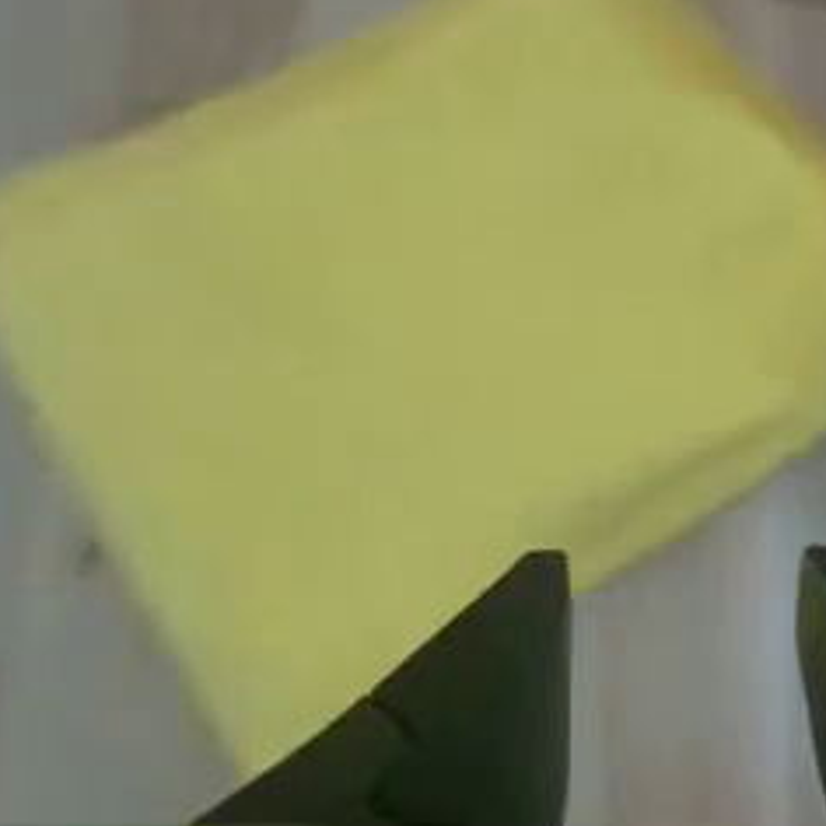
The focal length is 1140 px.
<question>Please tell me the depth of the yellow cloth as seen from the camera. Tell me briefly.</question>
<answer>28.6 centimetres.</answer>
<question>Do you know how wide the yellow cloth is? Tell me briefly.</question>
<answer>I'd estimate 20.4 centimetres.</answer>
